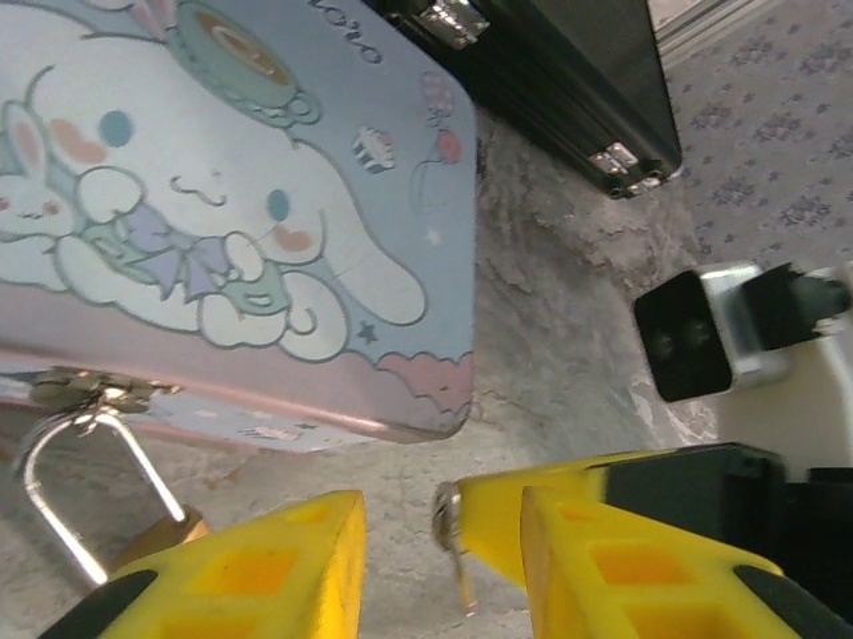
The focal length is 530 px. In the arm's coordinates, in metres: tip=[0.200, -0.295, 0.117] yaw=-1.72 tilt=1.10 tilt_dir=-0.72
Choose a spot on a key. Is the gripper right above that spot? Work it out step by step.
Key: at (456, 553)
Where the gripper would land: (200, 526)
Gap right in the image ~ 0.038 m
Gap up in the image ~ -0.008 m
Image right, in the arm's axes = (cos(yaw), sin(yaw)) = (cos(-1.72), sin(-1.72)) = (-0.149, -0.989)
Image up, in the arm's axes = (-sin(yaw), cos(yaw)) = (0.989, -0.149)
Move = gap right * image right + gap up * image up = 0.038 * (-0.149, -0.989) + (-0.008) * (0.989, -0.149) = (-0.014, -0.036) m
New position = tip + move = (0.200, -0.295) + (-0.014, -0.036) = (0.186, -0.331) m
Distance to move = sqrt((-0.014)**2 + (-0.036)**2) = 0.039 m
Lined up (within 0.02 m)? 0.039 >= 0.02, so no
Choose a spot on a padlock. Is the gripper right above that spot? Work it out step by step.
Padlock: at (140, 539)
Where the gripper would land: (200, 526)
Gap right in the image ~ -0.019 m
Gap up in the image ~ -0.004 m
Image right, in the arm's axes = (cos(yaw), sin(yaw)) = (cos(-1.72), sin(-1.72)) = (-0.149, -0.989)
Image up, in the arm's axes = (-sin(yaw), cos(yaw)) = (0.989, -0.149)
Move = gap right * image right + gap up * image up = -0.019 * (-0.149, -0.989) + (-0.004) * (0.989, -0.149) = (-0.001, 0.019) m
New position = tip + move = (0.200, -0.295) + (-0.001, 0.019) = (0.199, -0.276) m
Distance to move = sqrt((-0.001)**2 + 0.019**2) = 0.019 m
Lined up (within 0.02 m)? 0.019 < 0.02, so yes
